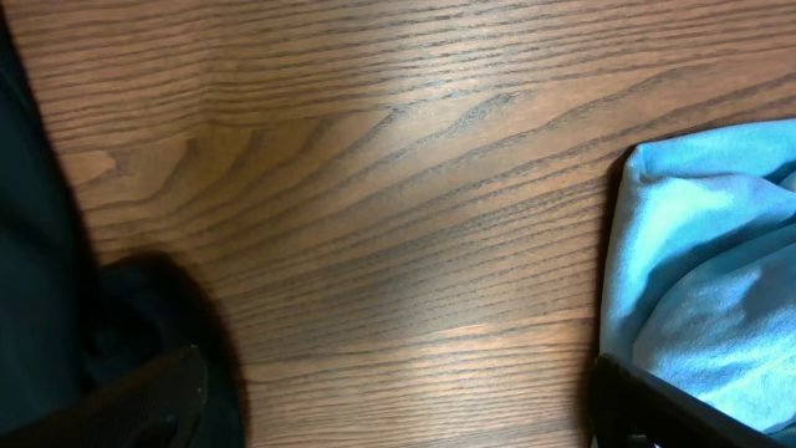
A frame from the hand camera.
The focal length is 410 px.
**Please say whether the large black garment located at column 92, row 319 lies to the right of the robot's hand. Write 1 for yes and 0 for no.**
0

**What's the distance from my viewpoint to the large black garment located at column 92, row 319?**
0.18 metres

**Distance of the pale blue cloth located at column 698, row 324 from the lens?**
0.18 metres

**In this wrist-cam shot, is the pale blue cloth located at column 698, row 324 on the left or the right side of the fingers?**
right

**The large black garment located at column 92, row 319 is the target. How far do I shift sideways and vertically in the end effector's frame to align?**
left: 0.14 metres, down: 0.05 metres

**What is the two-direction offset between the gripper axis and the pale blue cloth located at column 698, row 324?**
right: 0.14 metres, down: 0.05 metres

